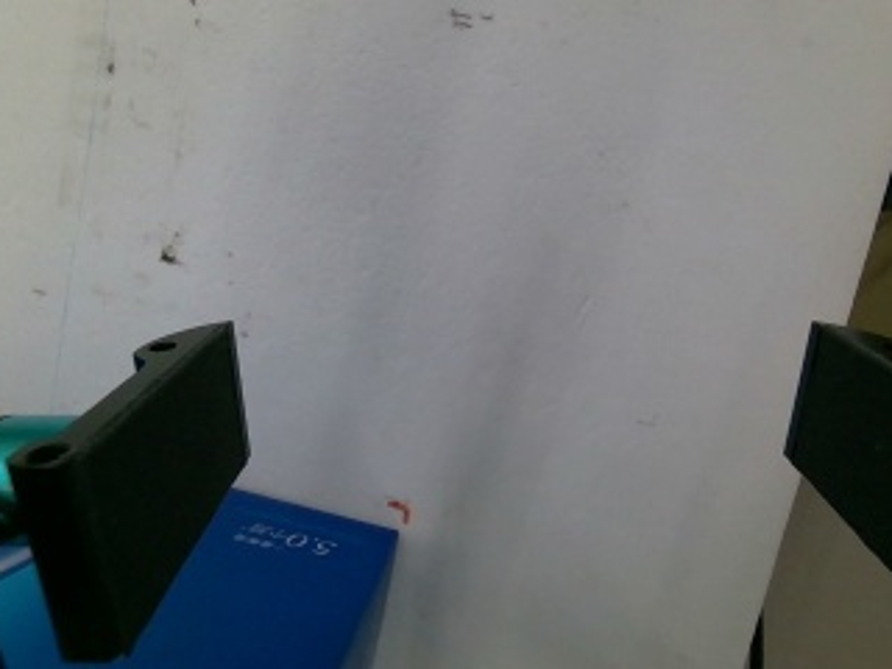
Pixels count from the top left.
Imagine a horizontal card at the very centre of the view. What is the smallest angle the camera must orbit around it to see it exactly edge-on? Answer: 82°
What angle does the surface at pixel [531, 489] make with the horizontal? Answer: 0°
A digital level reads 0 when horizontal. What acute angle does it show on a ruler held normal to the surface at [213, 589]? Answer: 4°
